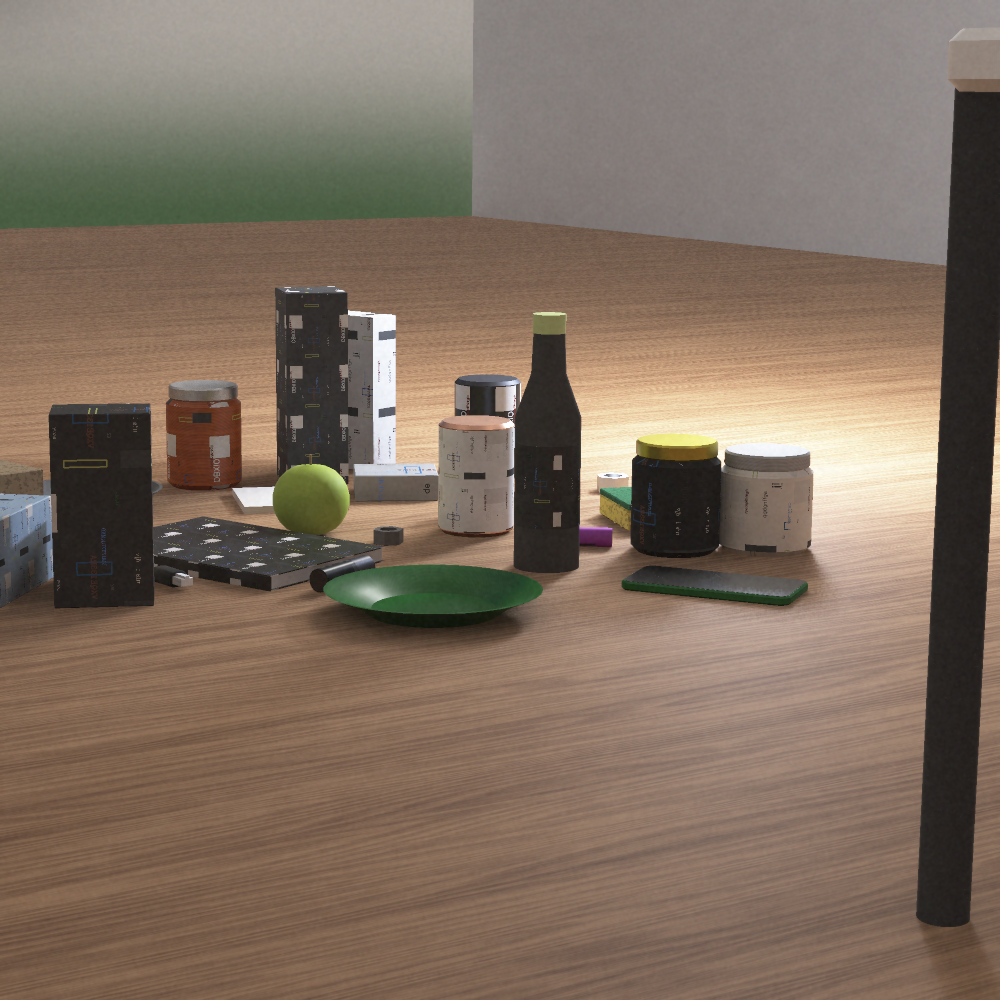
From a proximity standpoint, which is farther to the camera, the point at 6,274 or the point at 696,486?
the point at 6,274

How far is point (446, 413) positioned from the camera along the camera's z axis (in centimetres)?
292.0

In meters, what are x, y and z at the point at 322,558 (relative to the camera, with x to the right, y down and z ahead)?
(-0.159, 0.052, 1.955)

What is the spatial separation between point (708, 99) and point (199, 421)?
412.8 centimetres

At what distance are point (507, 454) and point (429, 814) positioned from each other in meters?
0.838

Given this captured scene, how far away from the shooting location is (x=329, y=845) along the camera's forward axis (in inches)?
49.50

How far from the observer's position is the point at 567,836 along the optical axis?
127.6 centimetres

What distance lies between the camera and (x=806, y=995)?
1.055 m

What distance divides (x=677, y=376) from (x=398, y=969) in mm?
2295

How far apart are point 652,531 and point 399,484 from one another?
36.6 centimetres

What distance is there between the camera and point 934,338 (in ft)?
12.643

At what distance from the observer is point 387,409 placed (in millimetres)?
2471

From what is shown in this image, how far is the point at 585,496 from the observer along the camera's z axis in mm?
2337

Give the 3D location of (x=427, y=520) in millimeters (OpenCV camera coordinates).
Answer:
(-73, 21, 2200)

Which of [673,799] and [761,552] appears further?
[761,552]

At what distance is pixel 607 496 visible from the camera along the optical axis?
2.211 metres
